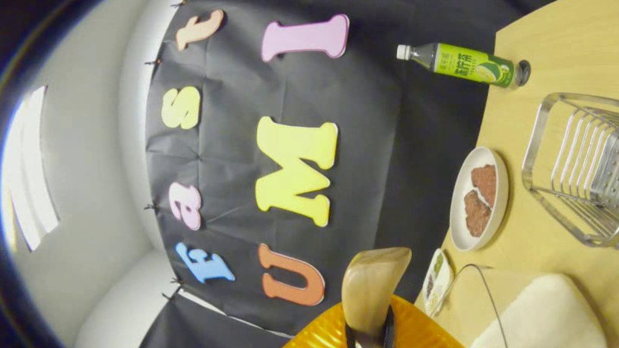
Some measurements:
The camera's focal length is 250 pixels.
What's the distance from my viewpoint to the spot at (209, 185)? Report lengths in metres. A rough figure will do. Leave out the unit.

0.96

Judging from the image, how far is the spot at (175, 271) from the spot at (271, 106)? Report lengths in metres. A rough figure will do. Leave out the unit.

1.20

Tell me: the spot at (404, 37) or the spot at (175, 271), which is nearer the camera?

spot at (404, 37)

the camera and the spot at (458, 218) less than 0.7 meters apart? Return a boolean.

True

Measured from the camera, is the spot at (236, 66) farther than the spot at (510, 204)? Return a boolean.

True

Checking: how far is the spot at (271, 106) from my camera right now? Report lengths in metres. A rough figure will do. Leave out the unit.

0.77

